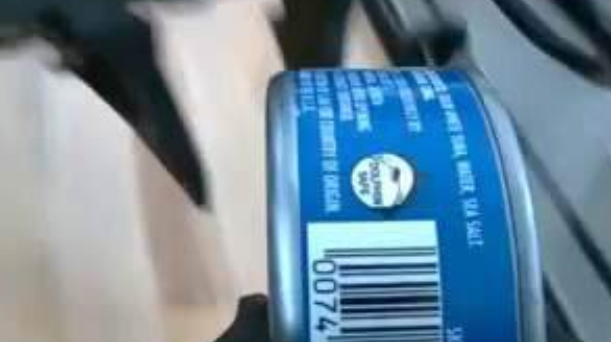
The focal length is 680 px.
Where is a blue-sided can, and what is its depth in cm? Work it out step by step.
Location: (407, 288)
Opposite edges: (271, 316), (542, 303)
Apparent size = sqrt((542 - 271)^2 + (316 - 303)^2) = 271 px
True size ≈ 3.4 cm
Depth = focal length * true size / apparent size = 680 * 3.4 / 271 = 8.5 cm
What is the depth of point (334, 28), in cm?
28.4
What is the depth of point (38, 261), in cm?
32.0
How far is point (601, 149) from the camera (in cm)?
259.7
